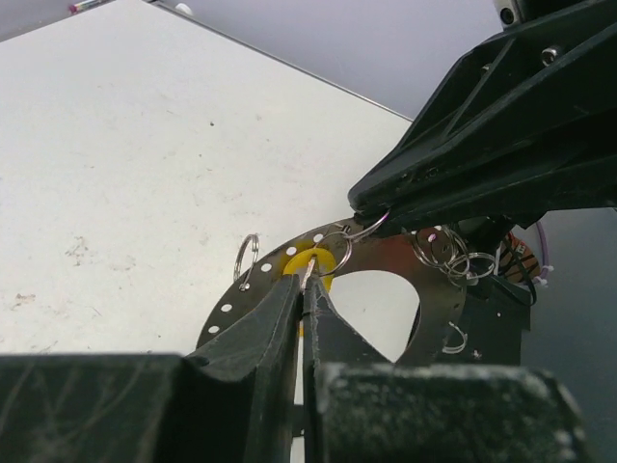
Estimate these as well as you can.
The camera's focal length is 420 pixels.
| range to point x=583, y=19 | 0.117 m. |
| est. distance point x=93, y=328 to point x=376, y=307 | 0.290 m. |
| point x=162, y=21 depth value | 0.778 m. |
| depth reading for point x=376, y=307 | 0.474 m. |
| point x=389, y=218 or point x=93, y=328 farther away | Point x=93, y=328. |
| point x=91, y=255 camera range | 0.434 m. |
| point x=615, y=412 camera range | 0.456 m. |
